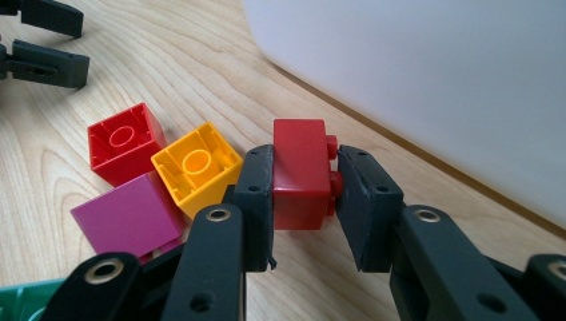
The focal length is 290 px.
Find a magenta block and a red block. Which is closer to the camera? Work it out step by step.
Magenta block: at (130, 221), depth ≈ 11.3 cm
Red block: at (307, 183), depth ≈ 9.1 cm
Comparison: 9.1 < 11.3
Answer: red block
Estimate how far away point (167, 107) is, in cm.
18.4
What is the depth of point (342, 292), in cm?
10.8
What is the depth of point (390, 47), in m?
0.100
